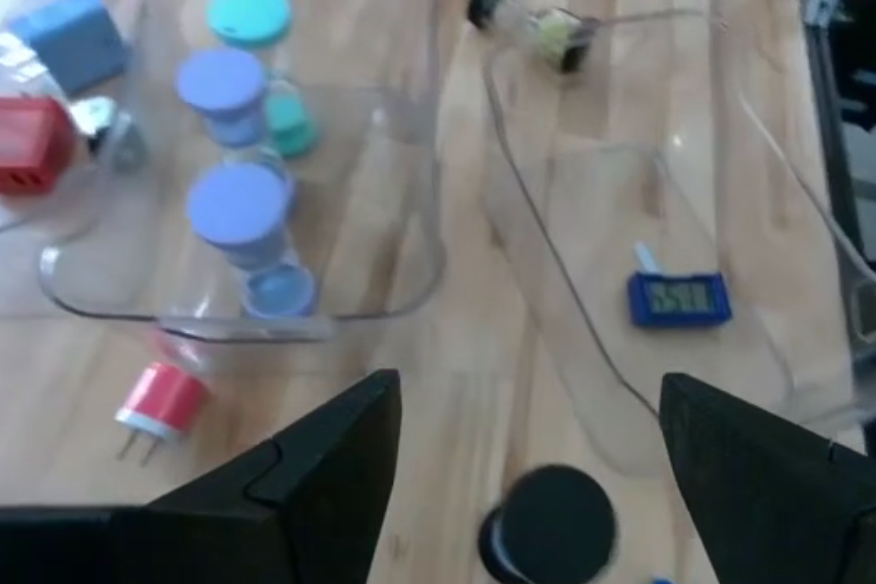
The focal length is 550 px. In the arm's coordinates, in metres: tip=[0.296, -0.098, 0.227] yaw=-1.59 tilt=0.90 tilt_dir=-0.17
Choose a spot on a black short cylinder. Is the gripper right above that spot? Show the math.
Black short cylinder: pixel (550, 525)
Spot straight below the gripper: (422, 546)
Error right in the image ≈ 0.039 m
Error up in the image ≈ -0.005 m (measured parallel to the ground, though from here the point appears above the landing spot)
Image right, in the arm's axes = (cos(yaw), sin(yaw)) = (cos(-1.59), sin(-1.59)) = (-0.019, -1.000)
Image up, in the arm's axes = (-sin(yaw), cos(yaw)) = (1.000, -0.019)
Move = error right × image right + error up × image up = 0.039 × (-0.019, -1.000) + (-0.005) × (1.000, -0.019) = (-0.006, -0.039) m
Target = tip + move = (0.296, -0.098) + (-0.006, -0.039) = (0.290, -0.137) m
Distance to move = √((-0.006)² + (-0.039)²) = 0.039 m
Lined up (within 0.02 m)? 0.039 ≥ 0.02, so no
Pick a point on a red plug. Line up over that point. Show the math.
Red plug: pixel (160, 404)
Spot straight below the gripper: (422, 546)
Error right in the image ≈ -0.142 m
Error up in the image ≈ 0.061 m
Image right, in the arm's axes = (cos(yaw), sin(yaw)) = (cos(-1.59), sin(-1.59)) = (-0.019, -1.000)
Image up, in the arm's axes = (-sin(yaw), cos(yaw)) = (1.000, -0.019)
Move = error right × image right + error up × image up = -0.142 × (-0.019, -1.000) + 0.061 × (1.000, -0.019) = (0.064, 0.141) m
Target = tip + move = (0.296, -0.098) + (0.064, 0.141) = (0.360, 0.043) m
Distance to move = √(0.064² + 0.141²) = 0.155 m
Lined up to begin with (within 0.02 m)? 0.155 ≥ 0.02, so no
